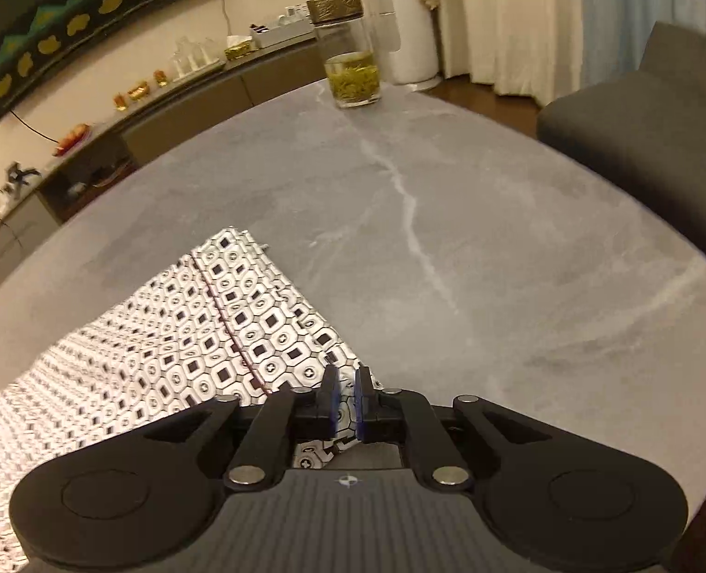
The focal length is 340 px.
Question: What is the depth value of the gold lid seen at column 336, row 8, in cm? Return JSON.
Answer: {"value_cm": 29.4}

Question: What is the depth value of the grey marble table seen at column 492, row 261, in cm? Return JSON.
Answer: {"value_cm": 20.6}

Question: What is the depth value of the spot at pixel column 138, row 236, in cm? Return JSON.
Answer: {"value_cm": 32.4}

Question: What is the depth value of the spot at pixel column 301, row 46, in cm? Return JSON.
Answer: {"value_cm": 124.7}

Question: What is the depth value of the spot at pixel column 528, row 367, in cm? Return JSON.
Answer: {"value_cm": 15.7}

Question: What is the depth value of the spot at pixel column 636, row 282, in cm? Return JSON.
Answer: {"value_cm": 16.9}

